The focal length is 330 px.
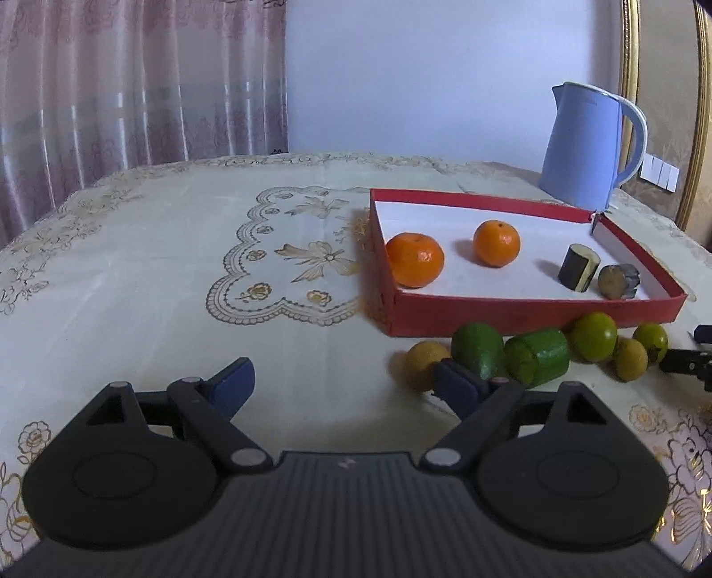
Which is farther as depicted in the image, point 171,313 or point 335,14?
point 335,14

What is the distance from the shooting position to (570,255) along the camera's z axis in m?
0.249

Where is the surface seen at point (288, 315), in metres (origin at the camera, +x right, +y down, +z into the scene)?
(-0.039, 0.022, 0.217)

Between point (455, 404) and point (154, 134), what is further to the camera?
point (154, 134)

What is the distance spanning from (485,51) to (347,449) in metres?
1.214

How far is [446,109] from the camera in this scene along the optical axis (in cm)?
102.8

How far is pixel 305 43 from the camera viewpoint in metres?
1.035

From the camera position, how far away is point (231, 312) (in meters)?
0.217

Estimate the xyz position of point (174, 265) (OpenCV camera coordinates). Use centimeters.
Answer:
(-15.1, -1.5, 26.3)

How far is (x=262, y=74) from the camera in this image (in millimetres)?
1080

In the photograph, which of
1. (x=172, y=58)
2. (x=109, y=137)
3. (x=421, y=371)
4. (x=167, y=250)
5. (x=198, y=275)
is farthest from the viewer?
(x=172, y=58)

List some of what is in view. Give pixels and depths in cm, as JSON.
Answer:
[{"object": "red tray", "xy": [511, 311], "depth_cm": 18.8}, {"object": "cream embroidered cloth", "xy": [177, 266], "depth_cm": 26.2}, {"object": "blue electric kettle", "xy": [587, 146], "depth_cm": 43.5}]

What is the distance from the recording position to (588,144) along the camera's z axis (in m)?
0.432

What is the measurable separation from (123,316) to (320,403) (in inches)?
6.36

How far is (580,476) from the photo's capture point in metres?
0.044

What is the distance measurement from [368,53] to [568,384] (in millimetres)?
1255

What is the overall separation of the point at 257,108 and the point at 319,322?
47.29 inches

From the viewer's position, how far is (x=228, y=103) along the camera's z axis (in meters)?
0.998
